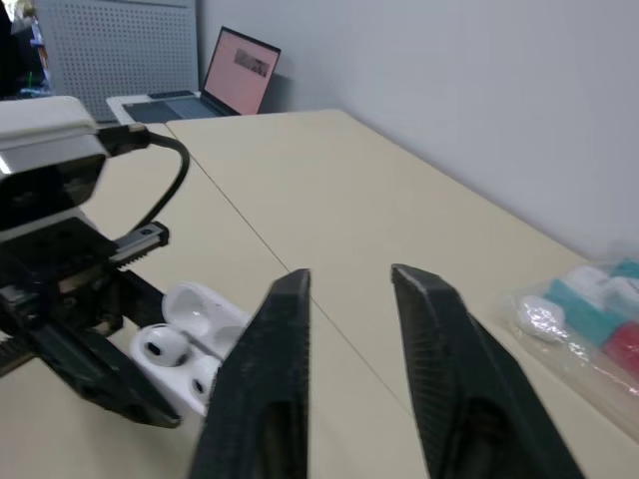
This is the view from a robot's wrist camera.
Can I get the width of the white earbud at pixel x=165, y=346? I need it in cm. Reply in plain English.
The true width of the white earbud at pixel x=165, y=346 is 1.8 centimetres.
